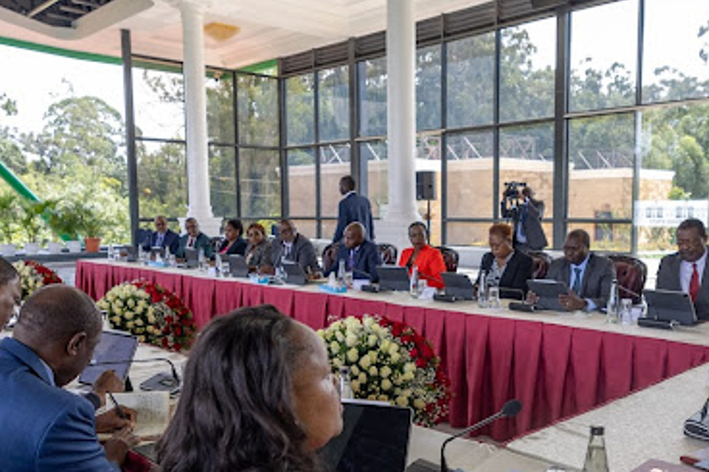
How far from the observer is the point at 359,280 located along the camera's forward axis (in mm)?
6470

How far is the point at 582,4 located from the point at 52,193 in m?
12.3

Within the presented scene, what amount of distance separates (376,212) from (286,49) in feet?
11.3

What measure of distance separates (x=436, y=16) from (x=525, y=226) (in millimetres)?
5479

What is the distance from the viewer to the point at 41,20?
587 inches

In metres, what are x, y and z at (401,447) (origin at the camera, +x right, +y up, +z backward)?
(0.10, -0.46, -1.56)

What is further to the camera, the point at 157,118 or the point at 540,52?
the point at 157,118

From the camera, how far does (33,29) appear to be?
46.6 ft

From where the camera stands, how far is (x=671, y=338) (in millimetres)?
3476

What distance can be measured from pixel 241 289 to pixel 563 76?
18.1 feet

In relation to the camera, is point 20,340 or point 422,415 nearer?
point 20,340

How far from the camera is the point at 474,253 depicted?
11080 millimetres

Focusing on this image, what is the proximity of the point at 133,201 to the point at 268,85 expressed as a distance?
3813 millimetres

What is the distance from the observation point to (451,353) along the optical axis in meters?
4.54

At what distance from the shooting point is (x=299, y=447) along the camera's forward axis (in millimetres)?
966

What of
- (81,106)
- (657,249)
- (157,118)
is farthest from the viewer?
(81,106)

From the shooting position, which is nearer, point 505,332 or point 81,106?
point 505,332

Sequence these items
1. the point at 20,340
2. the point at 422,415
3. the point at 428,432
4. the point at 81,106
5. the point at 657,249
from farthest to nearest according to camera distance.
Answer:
the point at 81,106 > the point at 657,249 > the point at 422,415 > the point at 428,432 > the point at 20,340

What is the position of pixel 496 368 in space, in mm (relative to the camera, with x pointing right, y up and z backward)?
(858, -801, -4279)

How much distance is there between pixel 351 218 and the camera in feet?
27.7

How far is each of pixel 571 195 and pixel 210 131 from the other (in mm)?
7590

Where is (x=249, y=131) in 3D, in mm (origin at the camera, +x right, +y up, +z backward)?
(-1935, 1957, -15056)

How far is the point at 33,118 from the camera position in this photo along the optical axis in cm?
1706
